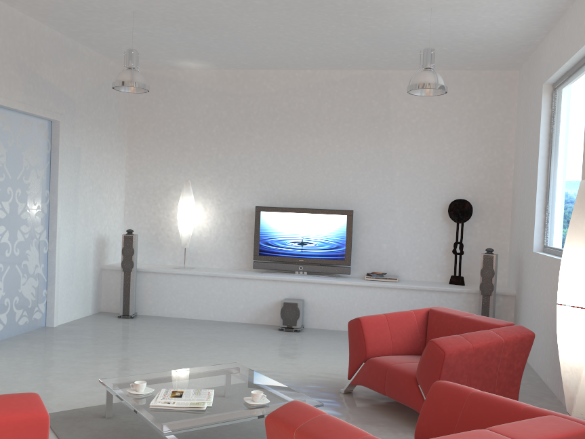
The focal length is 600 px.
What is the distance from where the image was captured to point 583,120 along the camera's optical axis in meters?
5.36

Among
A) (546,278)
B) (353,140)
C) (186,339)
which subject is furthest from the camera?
(353,140)

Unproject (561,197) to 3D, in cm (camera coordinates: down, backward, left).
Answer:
(-22, -595, -267)

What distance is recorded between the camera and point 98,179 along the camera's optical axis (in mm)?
8195

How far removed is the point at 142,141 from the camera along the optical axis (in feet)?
29.2

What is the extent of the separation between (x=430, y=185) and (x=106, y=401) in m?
5.37

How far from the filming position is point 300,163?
8.49 m

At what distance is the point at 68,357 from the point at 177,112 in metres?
4.17

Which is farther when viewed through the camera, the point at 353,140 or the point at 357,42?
the point at 353,140

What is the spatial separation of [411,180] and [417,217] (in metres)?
0.51

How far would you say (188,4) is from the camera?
5.95m

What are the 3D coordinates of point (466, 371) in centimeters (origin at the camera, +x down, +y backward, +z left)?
(106, -417, -122)

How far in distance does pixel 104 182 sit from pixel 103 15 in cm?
259

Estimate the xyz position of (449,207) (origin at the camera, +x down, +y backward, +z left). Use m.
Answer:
(-0.16, -7.96, -2.08)

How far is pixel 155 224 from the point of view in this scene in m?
8.88

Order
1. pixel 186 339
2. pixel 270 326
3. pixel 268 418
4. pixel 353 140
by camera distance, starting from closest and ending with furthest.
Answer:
pixel 268 418 → pixel 186 339 → pixel 270 326 → pixel 353 140

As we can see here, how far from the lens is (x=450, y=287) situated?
24.8 feet

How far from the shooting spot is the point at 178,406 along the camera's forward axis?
11.9 feet

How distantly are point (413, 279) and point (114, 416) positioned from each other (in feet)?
16.2

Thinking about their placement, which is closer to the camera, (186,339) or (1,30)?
(1,30)

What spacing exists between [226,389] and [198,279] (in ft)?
13.7

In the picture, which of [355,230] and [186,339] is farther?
[355,230]

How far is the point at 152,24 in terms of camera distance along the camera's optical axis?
6.65m
